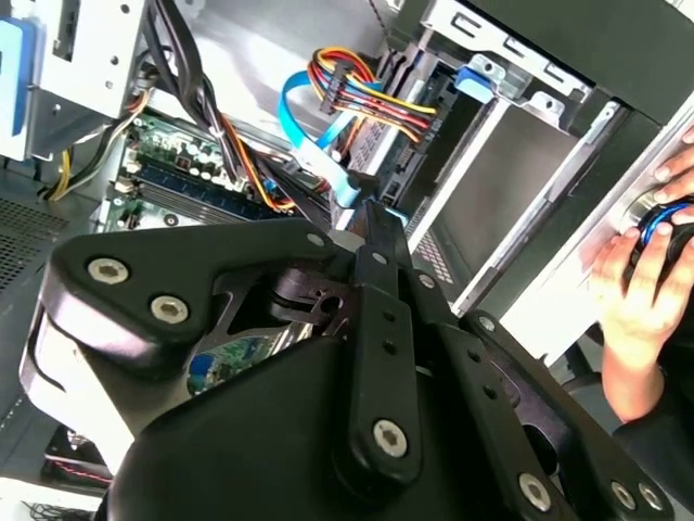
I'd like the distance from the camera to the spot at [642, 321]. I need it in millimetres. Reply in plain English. The depth is 413 mm.
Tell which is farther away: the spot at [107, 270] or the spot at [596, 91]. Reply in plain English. Looks like the spot at [596, 91].
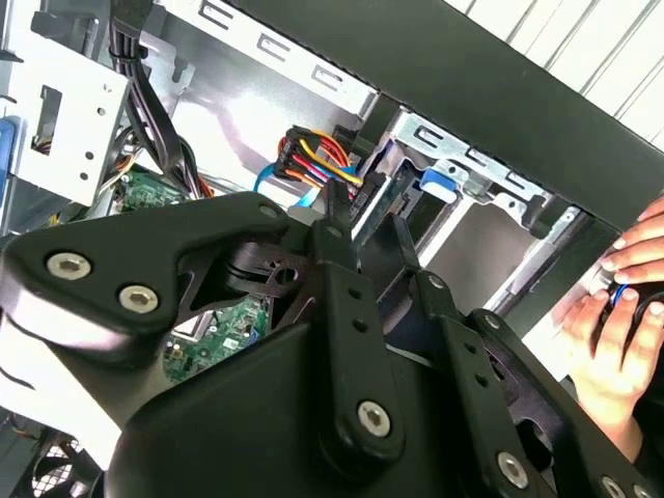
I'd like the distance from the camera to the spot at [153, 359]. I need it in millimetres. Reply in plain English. The depth is 70 mm.
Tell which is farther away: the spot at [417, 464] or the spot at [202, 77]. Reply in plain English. Looks like the spot at [202, 77].
